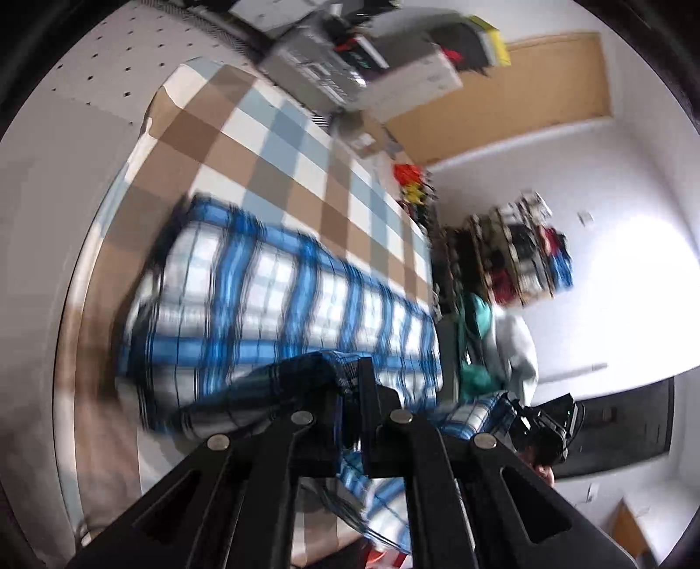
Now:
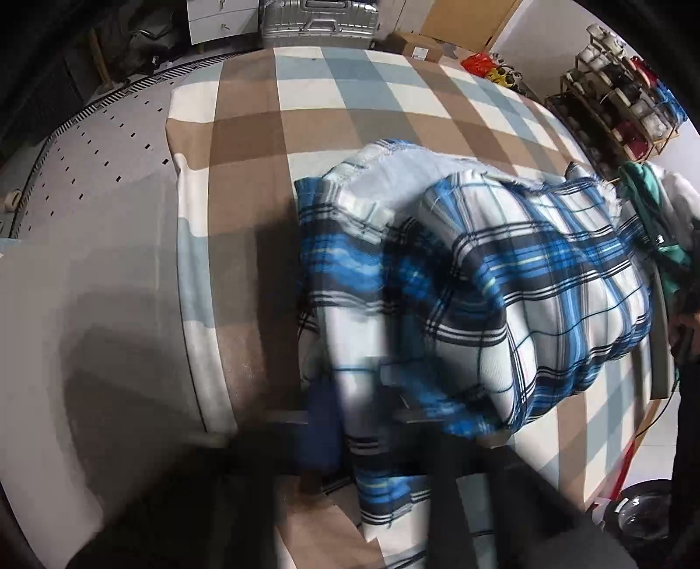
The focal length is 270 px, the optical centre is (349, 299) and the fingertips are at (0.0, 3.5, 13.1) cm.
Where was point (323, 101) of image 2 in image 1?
[249, 142]
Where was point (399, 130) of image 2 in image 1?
[277, 189]
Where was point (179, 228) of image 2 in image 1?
[120, 167]
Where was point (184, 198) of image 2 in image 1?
[135, 151]
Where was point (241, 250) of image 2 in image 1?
[143, 205]
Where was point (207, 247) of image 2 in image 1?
[126, 190]
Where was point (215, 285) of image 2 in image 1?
[117, 215]
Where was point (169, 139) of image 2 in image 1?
[152, 101]
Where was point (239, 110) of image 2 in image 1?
[200, 112]
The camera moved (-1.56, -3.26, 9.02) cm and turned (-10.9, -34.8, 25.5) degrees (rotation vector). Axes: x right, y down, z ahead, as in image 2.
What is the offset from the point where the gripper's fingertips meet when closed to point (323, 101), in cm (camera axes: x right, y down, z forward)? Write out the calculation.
In image 1: (249, 142)
Lens distortion: too large to triangulate
Depth by eye ~ 19.8 cm
Right of the camera ~ -2.3 cm
Down from the camera ~ -18.1 cm
From the fingertips = (right, down, depth) - fingertips = (-2.3, -18.1, 19.8) - (0.0, 3.5, 13.1) = (-2.3, -21.6, 6.7) cm
Is that point where the fingertips would close? no
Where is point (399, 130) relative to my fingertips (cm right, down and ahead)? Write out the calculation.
In image 1: (277, 189)
Lens distortion: too large to triangulate
Depth by eye ~ 20.6 cm
Right of the camera ~ 4.5 cm
Down from the camera ~ -15.2 cm
From the fingertips = (right, down, depth) - fingertips = (4.5, -15.2, 20.6) - (0.0, 3.5, 13.1) = (4.5, -18.7, 7.5) cm
Is that point where the fingertips would close? no
